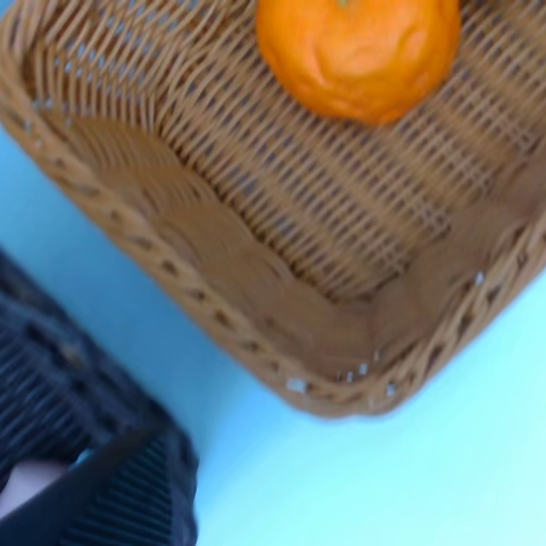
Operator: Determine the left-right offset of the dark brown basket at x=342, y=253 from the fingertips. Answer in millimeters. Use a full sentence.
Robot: The lateral move that lines the hand up with the dark brown basket at x=342, y=253 is 13 mm to the left.
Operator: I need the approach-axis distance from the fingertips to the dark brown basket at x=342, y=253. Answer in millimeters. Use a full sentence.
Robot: For the fingertips to be even with the dark brown basket at x=342, y=253, the arm must advance 160 mm.
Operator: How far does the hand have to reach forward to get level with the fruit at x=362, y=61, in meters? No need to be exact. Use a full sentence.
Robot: The axial distance from the jaws to the fruit at x=362, y=61 is 0.14 m.
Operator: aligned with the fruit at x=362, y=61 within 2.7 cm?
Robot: no
